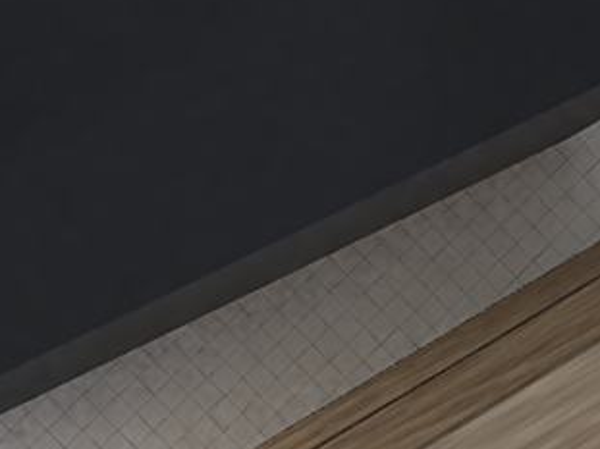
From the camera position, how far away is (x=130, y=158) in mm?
380

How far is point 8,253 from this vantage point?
0.377 metres

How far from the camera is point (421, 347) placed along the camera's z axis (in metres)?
0.790

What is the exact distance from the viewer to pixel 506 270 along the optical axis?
798mm

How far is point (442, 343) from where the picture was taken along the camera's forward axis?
780mm

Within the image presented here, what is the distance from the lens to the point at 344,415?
2.542 feet

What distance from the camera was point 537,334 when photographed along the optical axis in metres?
0.611
